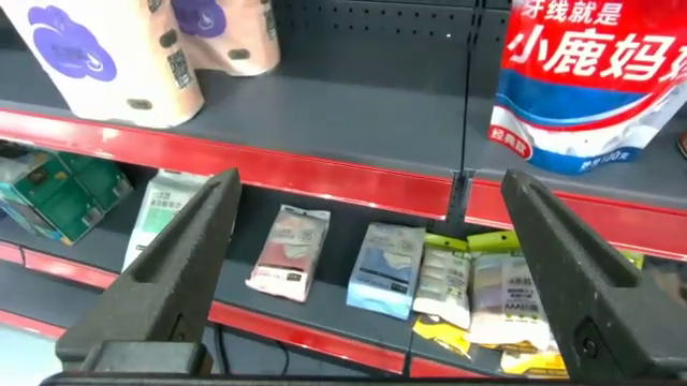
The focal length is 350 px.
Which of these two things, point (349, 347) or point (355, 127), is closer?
point (355, 127)

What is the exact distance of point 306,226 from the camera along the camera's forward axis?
75.5 centimetres

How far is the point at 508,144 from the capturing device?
0.330 meters

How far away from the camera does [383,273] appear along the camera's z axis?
655 millimetres

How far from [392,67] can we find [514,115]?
0.205m

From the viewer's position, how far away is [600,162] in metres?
0.302

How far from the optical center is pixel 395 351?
604 mm

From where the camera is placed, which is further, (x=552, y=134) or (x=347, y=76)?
(x=347, y=76)

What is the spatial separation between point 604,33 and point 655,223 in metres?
0.152

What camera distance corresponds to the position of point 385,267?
2.177ft

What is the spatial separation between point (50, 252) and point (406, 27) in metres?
0.872

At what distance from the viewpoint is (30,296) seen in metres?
1.109

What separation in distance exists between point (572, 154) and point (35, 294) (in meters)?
1.436

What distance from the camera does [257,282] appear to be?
68.3cm

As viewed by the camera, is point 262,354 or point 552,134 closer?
point 552,134

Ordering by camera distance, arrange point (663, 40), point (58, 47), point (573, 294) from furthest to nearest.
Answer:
1. point (58, 47)
2. point (663, 40)
3. point (573, 294)

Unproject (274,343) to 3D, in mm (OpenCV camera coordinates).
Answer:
(-176, 416, 978)

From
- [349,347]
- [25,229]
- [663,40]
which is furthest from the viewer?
[25,229]

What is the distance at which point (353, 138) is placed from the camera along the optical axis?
0.352m

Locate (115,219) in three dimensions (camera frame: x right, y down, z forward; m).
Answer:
(-0.531, 0.065, 0.851)

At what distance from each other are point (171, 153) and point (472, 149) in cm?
31.5

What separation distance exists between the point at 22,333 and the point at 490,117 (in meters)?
1.488

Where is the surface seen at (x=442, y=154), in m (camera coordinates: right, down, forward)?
(0.096, -0.034, 0.330)
